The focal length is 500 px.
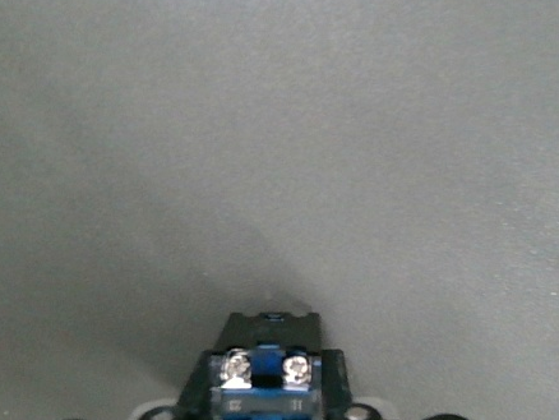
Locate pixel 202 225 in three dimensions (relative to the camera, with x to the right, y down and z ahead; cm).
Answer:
(-2.5, 0.5, 16.4)

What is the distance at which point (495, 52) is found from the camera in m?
0.152

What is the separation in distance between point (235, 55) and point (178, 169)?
4.1 cm

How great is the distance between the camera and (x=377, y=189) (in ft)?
0.523

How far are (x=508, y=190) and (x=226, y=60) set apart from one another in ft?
0.328

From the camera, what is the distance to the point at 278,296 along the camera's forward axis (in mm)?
165

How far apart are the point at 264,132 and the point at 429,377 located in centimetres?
9.9

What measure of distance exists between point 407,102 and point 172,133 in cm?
7.6

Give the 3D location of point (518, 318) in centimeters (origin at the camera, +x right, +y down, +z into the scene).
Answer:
(8.0, 3.6, 16.1)

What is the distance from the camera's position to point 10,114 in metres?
0.165

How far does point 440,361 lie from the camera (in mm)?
164

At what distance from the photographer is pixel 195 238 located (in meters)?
0.165

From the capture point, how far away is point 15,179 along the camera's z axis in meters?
0.167

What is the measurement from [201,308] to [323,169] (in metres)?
0.062

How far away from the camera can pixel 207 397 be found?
13.6 centimetres

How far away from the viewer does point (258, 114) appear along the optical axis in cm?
16.0

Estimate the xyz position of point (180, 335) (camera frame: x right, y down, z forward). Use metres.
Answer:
(-0.033, 0.042, 0.169)
